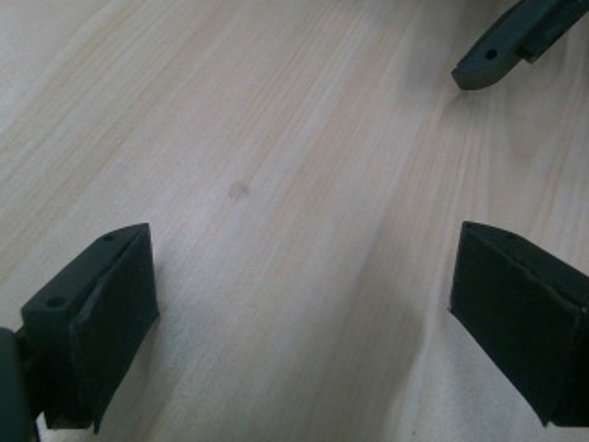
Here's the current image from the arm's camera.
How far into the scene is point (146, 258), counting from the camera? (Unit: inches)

3.3 in

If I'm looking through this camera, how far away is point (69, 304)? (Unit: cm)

5.9 cm

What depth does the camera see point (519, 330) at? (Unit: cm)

7.6 cm

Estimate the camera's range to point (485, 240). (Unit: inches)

3.2 in

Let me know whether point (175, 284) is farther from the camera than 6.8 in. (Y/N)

N

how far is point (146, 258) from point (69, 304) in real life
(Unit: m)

0.026 m

